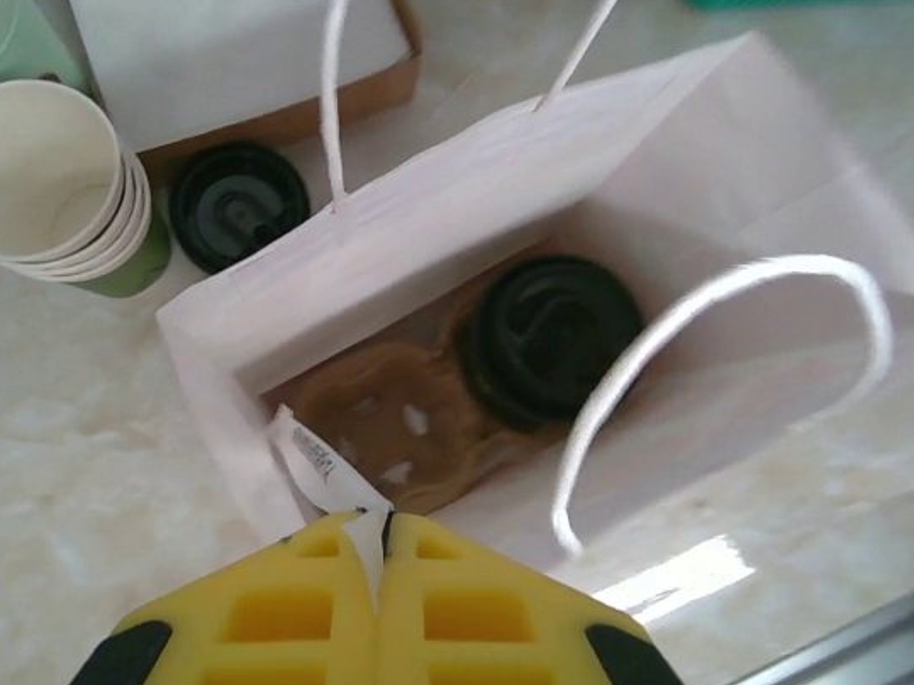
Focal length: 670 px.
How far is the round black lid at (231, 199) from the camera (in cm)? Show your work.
Physical span ≈ 8.8 cm
Edges: (174, 234), (291, 164)
Span in the image = √((291 − 174)² + (234 − 164)²) = 136 px
Distance = focal length × physical span / span in the image = 670 × 8.8 / 136 = 43.4 cm
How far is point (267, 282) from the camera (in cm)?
22.9
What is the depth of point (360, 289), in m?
0.311
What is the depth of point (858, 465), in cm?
45.4
